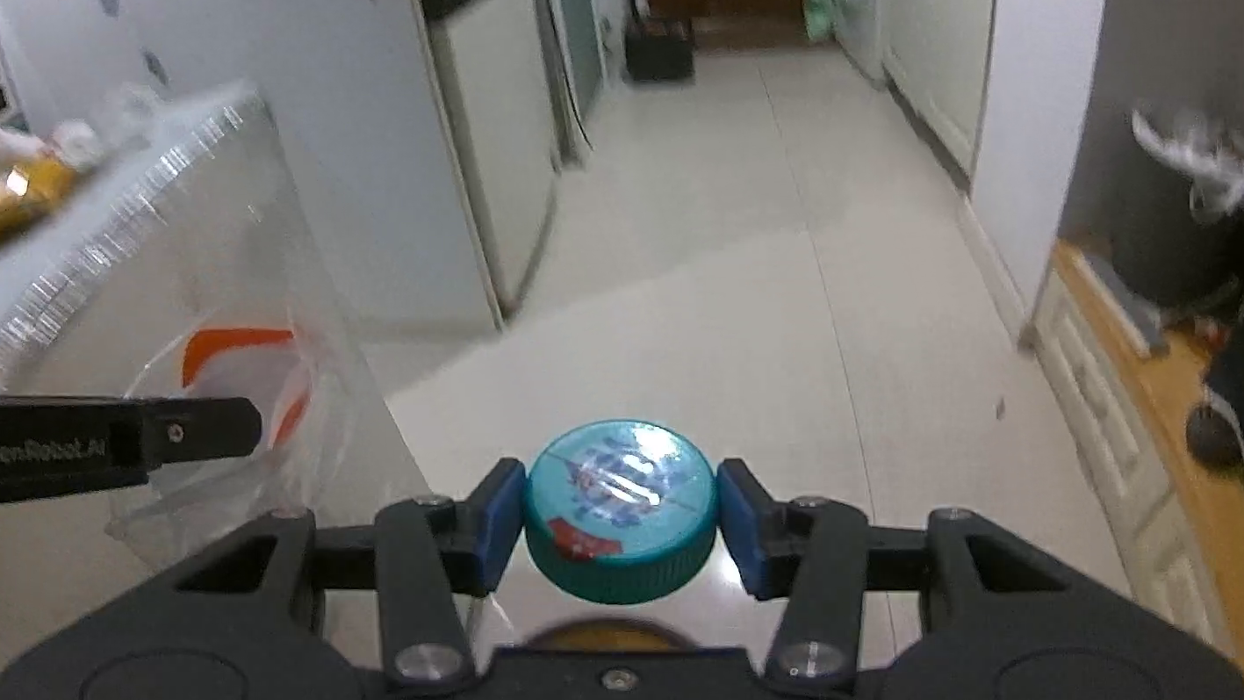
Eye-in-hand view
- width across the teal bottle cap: 0.038 metres
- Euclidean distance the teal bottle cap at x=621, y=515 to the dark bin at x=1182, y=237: 1.032 metres
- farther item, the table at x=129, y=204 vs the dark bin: The dark bin
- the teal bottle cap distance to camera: 0.125 metres
